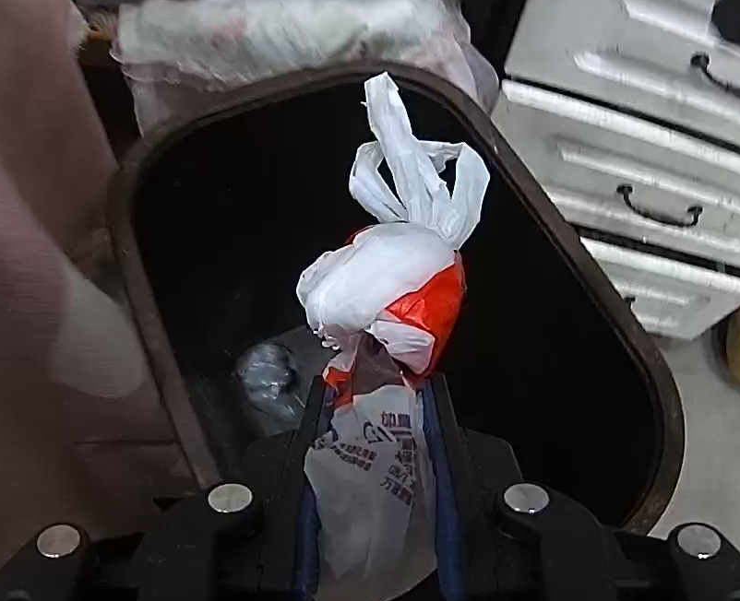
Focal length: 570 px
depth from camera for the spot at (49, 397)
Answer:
5.1 inches
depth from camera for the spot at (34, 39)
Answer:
5.9 inches
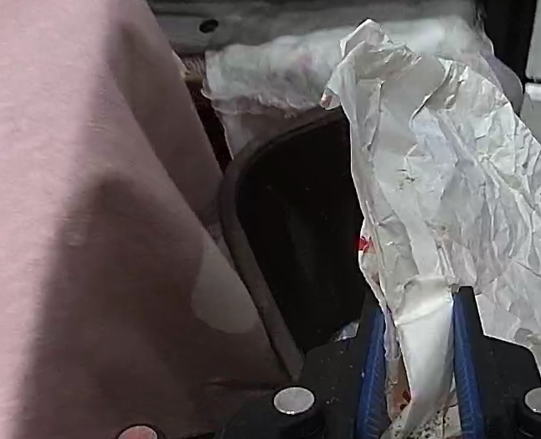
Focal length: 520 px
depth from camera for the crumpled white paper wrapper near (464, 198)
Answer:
5.8 inches
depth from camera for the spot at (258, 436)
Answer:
2.9 inches
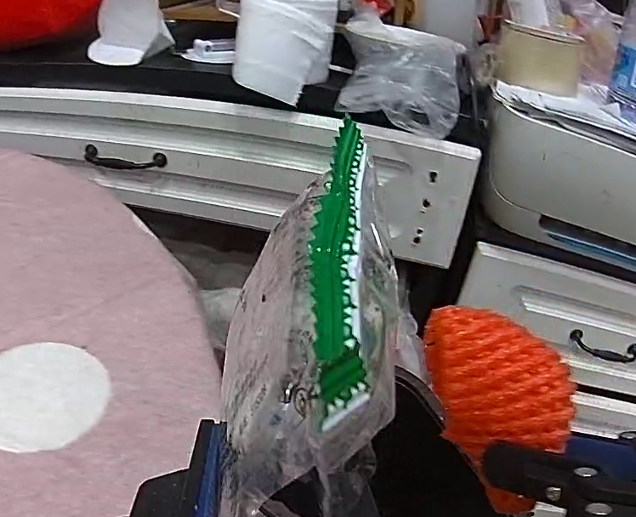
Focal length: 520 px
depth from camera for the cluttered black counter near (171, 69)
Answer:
21.4 inches
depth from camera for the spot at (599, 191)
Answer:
18.9 inches
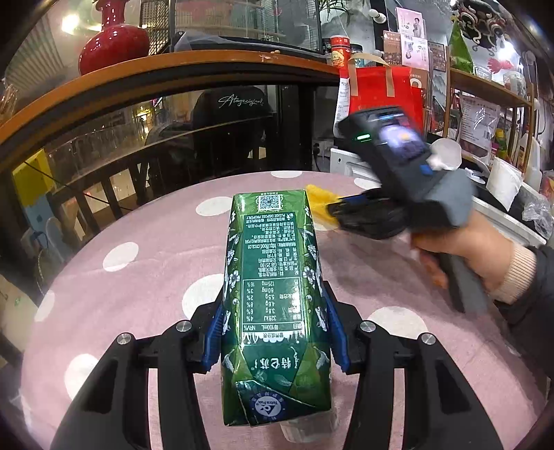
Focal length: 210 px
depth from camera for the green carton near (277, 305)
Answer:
3.3 inches
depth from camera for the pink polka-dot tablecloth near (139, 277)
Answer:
9.1 inches
